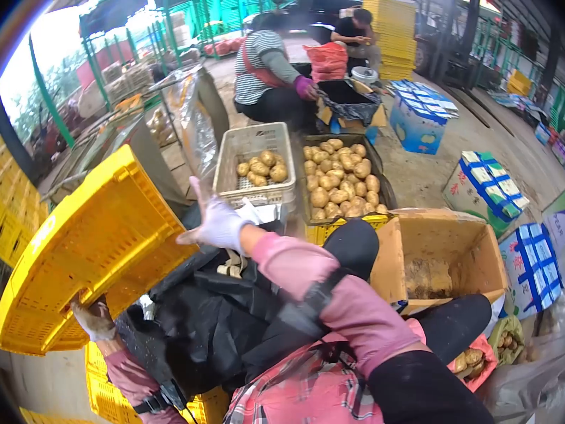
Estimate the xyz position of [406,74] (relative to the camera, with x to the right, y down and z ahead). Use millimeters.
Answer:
(1873, -2196, 2471)

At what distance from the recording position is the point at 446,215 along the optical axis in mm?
621

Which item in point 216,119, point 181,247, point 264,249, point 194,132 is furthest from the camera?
point 216,119

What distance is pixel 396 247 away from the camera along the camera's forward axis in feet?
1.908

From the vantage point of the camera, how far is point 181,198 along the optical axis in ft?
2.639

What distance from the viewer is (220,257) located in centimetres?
70.0

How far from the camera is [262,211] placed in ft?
2.930

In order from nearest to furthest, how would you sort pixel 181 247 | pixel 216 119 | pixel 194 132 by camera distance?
1. pixel 181 247
2. pixel 194 132
3. pixel 216 119

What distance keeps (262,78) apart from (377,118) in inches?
29.10

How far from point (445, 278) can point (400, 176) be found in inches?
27.28

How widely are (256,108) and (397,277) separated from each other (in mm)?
1201

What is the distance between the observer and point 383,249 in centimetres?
63.6

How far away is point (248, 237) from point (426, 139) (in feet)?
4.916

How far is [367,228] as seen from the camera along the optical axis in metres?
0.442

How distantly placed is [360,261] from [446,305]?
0.285m

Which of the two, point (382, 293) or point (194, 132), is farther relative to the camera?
point (194, 132)

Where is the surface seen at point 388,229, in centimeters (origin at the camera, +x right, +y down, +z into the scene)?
(34.3, 5.3, 64.3)

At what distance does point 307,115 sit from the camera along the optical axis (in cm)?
128.8

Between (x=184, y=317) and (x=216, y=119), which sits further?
(x=216, y=119)

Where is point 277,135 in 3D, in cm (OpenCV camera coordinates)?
(-3.2, -44.7, 122.2)

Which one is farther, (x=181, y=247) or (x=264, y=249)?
(x=181, y=247)

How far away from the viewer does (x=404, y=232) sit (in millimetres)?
711

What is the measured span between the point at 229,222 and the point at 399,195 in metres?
1.105
